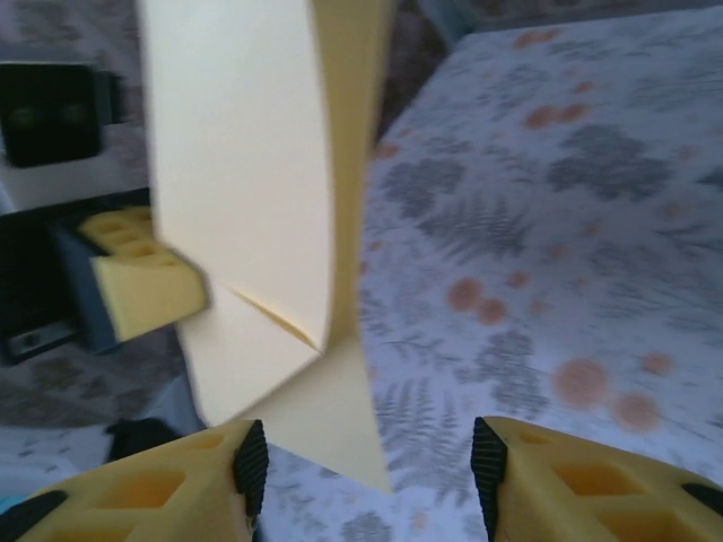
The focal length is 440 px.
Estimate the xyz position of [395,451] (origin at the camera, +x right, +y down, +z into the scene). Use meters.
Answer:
(0.029, 0.166, 0.406)

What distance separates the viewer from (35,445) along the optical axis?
403 mm

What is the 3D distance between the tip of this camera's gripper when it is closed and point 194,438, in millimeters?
35

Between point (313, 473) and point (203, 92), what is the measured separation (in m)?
0.420

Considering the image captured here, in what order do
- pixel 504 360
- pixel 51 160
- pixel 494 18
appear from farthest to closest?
pixel 494 18 > pixel 504 360 > pixel 51 160

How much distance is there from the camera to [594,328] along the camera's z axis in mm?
347

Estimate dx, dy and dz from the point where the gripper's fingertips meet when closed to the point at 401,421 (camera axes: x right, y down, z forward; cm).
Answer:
(3.4, 10.8, 32.6)

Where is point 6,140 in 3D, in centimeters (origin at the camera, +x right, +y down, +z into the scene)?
(-14.2, -5.2, 17.3)

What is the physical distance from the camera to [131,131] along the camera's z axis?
62.2 cm

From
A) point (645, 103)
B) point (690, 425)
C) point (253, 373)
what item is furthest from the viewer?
point (645, 103)

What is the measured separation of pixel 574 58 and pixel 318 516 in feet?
1.941

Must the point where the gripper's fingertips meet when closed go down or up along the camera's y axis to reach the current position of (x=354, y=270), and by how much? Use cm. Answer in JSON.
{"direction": "up", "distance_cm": 3.6}

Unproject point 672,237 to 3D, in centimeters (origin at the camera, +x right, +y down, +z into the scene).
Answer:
(24.3, -2.6, 34.4)

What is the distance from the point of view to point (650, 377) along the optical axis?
304 mm

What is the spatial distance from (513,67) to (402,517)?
57.1 centimetres

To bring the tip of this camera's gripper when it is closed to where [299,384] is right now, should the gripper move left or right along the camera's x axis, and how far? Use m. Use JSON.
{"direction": "left", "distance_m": 0.025}

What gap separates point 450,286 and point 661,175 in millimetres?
214

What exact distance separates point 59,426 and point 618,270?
84.6 centimetres

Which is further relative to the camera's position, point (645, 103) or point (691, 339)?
point (645, 103)

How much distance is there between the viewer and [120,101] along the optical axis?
19.9 cm

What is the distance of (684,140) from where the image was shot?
0.381 m

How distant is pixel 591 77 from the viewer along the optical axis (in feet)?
1.630

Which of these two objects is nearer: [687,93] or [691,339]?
[691,339]

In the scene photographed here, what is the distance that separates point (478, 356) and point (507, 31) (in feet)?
1.733

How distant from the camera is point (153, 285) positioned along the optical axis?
162mm

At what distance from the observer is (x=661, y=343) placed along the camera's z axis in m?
0.310
